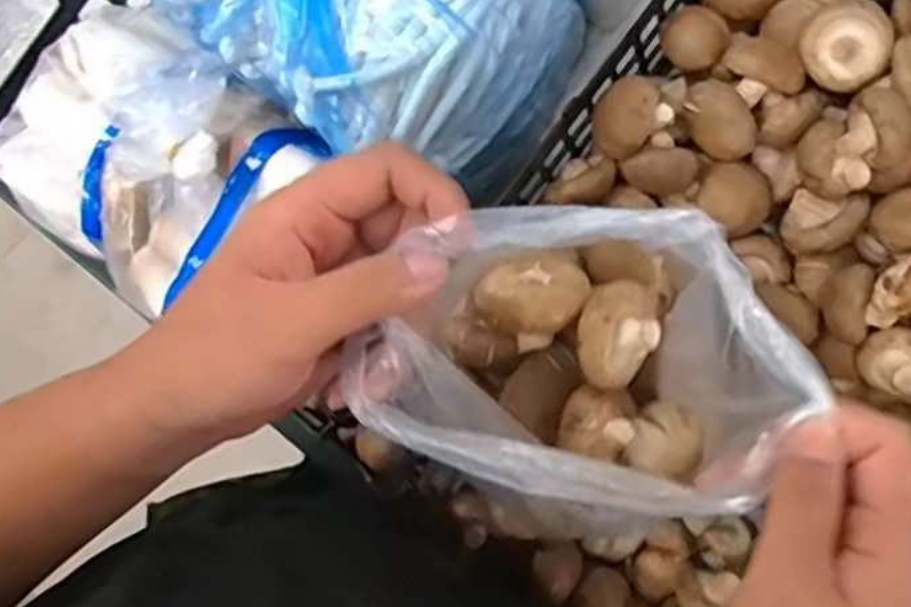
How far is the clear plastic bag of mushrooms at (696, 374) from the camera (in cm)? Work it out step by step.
Opposite edges: (329, 398), (833, 395)
Actual size: about 20.9 cm
Size in the image = sqrt((833 - 329)^2 + (398 - 395)^2) = 504 px
Focal length: about 800 px
Depth = focal length * actual size / size in the image = 800 * 20.9 / 504 = 33.2 cm
